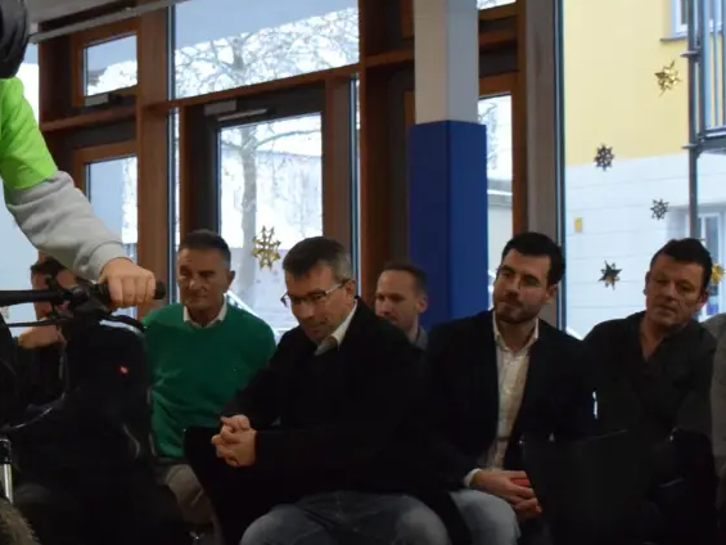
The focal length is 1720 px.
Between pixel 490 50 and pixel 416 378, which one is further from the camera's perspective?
pixel 490 50

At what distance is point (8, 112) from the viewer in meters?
2.87

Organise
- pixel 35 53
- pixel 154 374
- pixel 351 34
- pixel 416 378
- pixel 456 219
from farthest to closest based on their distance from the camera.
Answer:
pixel 35 53 → pixel 351 34 → pixel 456 219 → pixel 154 374 → pixel 416 378

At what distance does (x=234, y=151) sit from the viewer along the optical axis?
9.41m

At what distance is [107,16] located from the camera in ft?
32.1

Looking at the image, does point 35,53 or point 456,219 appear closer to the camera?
point 456,219

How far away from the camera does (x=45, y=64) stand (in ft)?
34.3

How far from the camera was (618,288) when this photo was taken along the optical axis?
7563 mm

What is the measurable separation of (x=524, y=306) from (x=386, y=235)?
13.3 ft

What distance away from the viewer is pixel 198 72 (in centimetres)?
953

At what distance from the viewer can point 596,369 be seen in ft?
15.2

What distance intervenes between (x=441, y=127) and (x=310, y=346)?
10.5 feet

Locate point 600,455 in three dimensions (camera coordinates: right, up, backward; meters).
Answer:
(0.50, -0.39, -3.71)

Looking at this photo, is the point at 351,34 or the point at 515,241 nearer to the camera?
the point at 515,241

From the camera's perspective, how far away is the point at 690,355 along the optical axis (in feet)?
15.2

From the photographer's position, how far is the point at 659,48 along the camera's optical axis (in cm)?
737

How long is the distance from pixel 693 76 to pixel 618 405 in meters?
2.90

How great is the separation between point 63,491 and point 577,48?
13.2ft

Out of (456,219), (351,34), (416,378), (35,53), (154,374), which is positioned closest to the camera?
(416,378)

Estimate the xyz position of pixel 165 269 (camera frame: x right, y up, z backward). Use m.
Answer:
(-1.13, 0.02, -9.79)

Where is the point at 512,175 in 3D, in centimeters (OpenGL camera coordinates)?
(66, 44, -791)

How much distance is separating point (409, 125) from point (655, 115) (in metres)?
1.51

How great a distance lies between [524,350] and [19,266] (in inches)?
320
